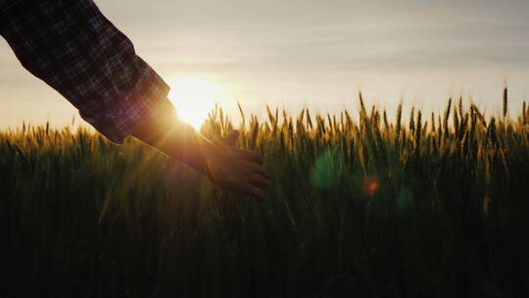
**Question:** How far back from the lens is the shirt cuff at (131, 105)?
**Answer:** 121.2 cm

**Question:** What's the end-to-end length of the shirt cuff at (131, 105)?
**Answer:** 14.5 cm

